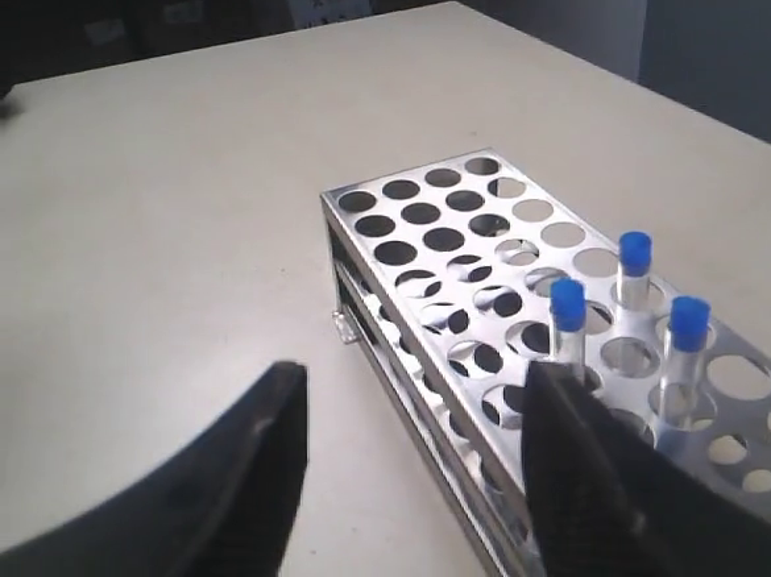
Input: How big is the sideways gap from the hand to the rack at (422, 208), and which way? (in mm)
Output: right: 4
